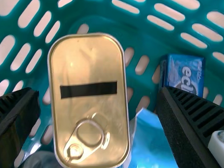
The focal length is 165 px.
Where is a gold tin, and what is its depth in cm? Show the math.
Pixel: (91, 67)
Edges: (51, 105), (126, 100)
Size in pixels = √((126 - 51)² + (105 - 100)²) = 75 px
Real size ≈ 5.6 cm
Depth = focal length × real size / size in pixels = 165 × 5.6 / 75 = 12.3 cm
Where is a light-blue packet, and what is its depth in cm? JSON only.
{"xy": [152, 147], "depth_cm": 12.4}
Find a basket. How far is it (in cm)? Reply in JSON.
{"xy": [143, 42], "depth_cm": 17.2}
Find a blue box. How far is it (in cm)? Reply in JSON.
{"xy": [183, 73], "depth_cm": 15.3}
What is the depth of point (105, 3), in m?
0.146
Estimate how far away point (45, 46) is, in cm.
14.6
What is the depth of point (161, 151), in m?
0.124
